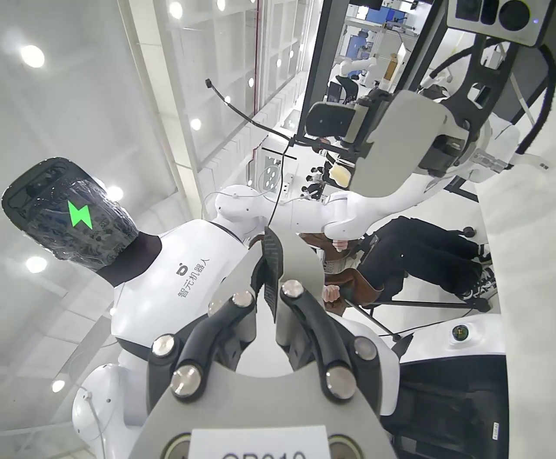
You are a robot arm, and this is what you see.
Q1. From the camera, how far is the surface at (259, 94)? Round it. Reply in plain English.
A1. 4.4 meters or so.

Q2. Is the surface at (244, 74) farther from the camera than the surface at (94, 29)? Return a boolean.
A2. true

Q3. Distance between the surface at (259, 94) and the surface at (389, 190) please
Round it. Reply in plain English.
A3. Best guess: 5.2 meters.

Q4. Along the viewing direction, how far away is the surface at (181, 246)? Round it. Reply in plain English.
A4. 0.4 meters.

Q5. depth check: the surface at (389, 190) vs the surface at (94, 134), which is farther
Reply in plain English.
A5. I'd go with the surface at (94, 134).

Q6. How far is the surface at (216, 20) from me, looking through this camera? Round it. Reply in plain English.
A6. I'd estimate 2.8 meters.

